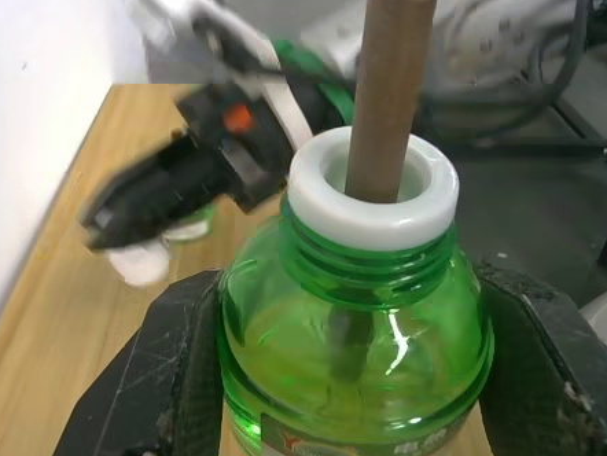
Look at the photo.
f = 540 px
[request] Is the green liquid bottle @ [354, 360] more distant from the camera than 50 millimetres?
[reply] Yes
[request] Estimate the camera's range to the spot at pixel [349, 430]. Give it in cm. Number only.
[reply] 7.4
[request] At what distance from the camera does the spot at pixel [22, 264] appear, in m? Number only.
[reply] 0.346
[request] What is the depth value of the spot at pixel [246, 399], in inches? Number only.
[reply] 3.1
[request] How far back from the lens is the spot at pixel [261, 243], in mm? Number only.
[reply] 80
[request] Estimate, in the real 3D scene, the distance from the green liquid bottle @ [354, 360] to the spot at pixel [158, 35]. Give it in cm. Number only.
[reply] 15.5
